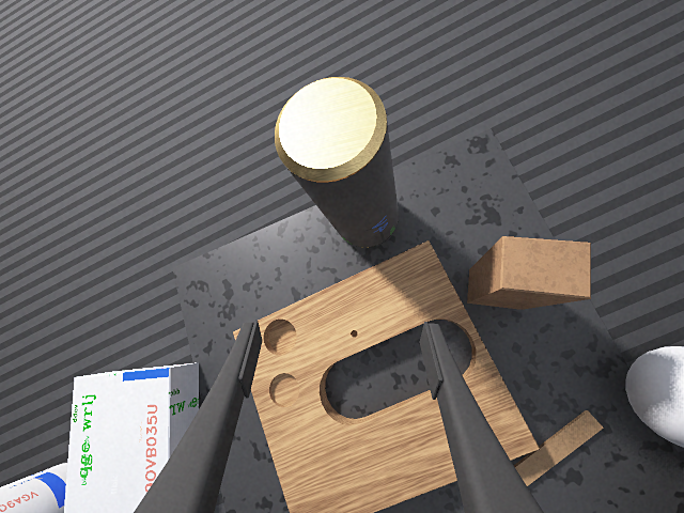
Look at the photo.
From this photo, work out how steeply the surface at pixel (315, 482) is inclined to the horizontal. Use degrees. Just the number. 0
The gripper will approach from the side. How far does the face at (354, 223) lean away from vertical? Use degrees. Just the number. 0
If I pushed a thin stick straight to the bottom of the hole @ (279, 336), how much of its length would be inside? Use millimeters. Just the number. 10
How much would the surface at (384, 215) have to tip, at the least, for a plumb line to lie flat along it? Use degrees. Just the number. 0
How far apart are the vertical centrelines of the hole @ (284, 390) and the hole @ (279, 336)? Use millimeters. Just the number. 39
